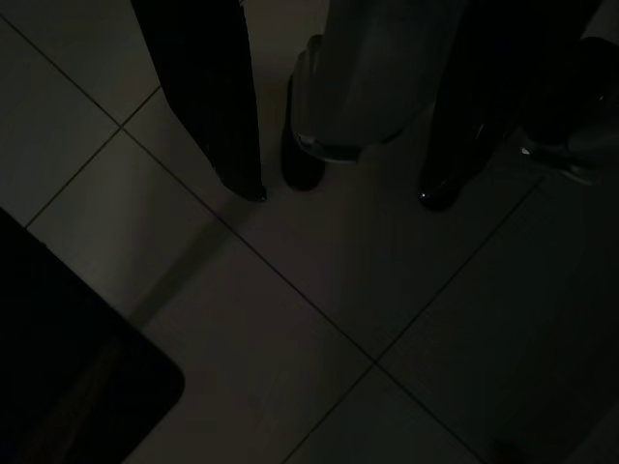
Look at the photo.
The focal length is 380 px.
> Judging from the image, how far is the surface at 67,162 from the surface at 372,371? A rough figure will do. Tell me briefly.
roughly 65 centimetres
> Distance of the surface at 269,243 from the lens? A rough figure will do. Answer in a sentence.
The depth is 67 centimetres.
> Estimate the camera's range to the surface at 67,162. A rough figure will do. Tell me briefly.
66 centimetres or so.
